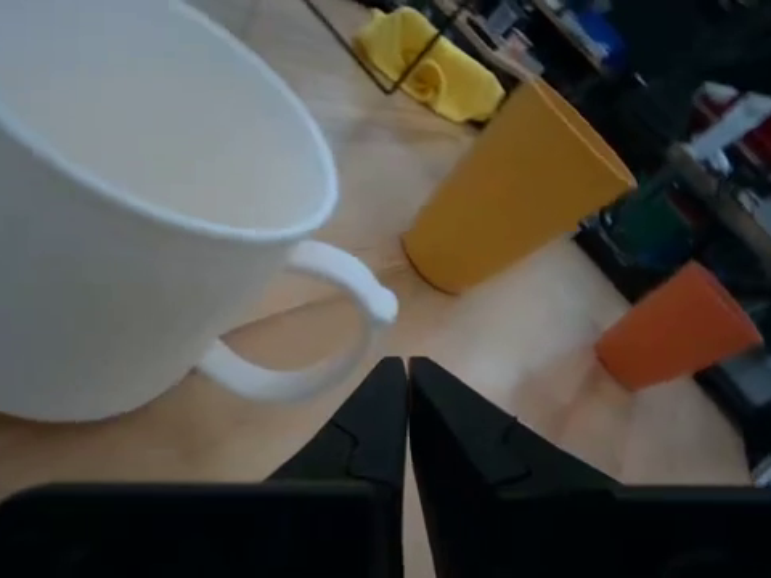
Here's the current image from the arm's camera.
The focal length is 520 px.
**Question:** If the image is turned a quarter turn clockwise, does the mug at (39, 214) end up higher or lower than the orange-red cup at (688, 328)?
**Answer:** higher

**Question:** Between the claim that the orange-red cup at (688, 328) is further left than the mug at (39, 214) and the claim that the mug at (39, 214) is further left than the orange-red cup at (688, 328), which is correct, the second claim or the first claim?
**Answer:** the second claim

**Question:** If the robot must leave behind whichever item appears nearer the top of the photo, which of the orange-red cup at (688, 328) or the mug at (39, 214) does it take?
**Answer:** the orange-red cup

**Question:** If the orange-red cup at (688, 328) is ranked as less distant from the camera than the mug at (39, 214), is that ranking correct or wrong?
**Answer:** wrong

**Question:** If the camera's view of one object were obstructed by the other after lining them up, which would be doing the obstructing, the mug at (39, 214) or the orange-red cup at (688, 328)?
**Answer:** the mug

